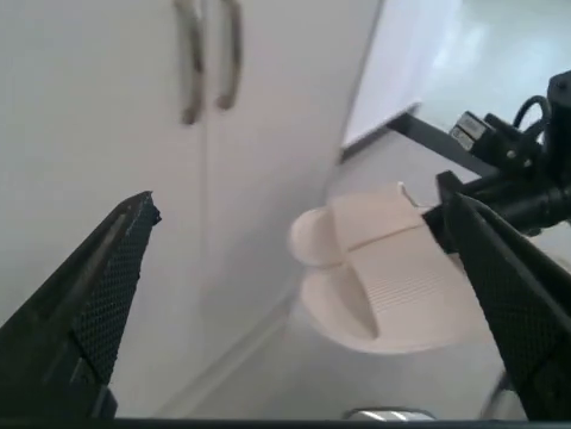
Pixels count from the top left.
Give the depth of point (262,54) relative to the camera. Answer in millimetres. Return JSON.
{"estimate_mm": 396}
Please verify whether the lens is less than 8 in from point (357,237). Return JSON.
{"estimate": false}
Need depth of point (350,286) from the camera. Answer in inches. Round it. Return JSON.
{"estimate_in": 15}
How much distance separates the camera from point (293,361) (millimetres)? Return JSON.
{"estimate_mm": 876}
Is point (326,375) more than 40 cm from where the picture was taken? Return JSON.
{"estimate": true}
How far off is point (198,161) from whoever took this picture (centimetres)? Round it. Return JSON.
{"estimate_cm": 41}
